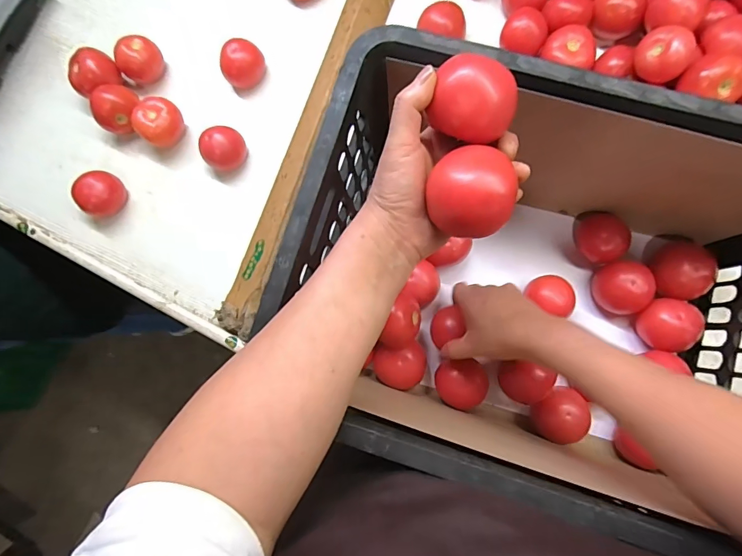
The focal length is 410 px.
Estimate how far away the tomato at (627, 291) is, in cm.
53.0
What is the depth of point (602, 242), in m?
0.518
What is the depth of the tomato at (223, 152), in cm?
60.9
